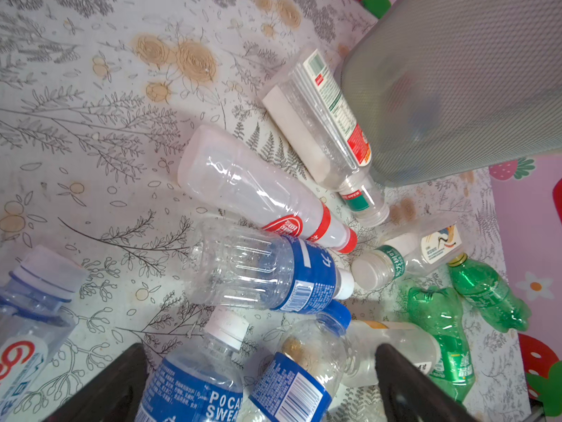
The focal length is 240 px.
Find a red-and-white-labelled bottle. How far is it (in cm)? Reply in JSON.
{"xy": [329, 117], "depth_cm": 23.2}
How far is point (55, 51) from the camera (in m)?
0.186
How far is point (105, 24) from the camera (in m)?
0.206
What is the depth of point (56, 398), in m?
0.157
